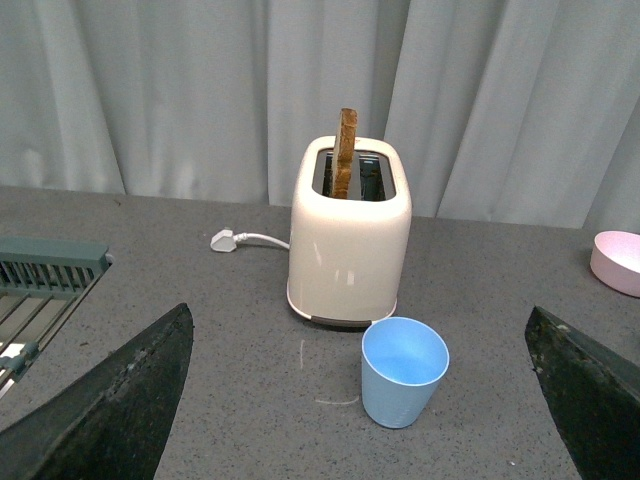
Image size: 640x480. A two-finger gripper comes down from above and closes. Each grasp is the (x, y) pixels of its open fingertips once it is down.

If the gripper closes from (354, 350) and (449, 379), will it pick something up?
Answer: Yes

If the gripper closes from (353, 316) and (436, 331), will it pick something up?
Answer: No

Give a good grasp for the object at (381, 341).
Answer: [[353, 352], [448, 382]]

